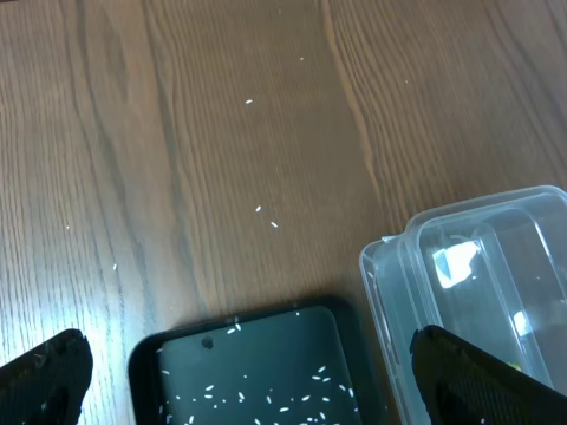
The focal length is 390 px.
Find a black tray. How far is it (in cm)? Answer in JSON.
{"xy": [258, 355], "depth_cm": 33.2}
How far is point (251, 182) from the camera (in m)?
0.367
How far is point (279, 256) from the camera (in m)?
0.353
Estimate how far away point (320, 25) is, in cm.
41.2
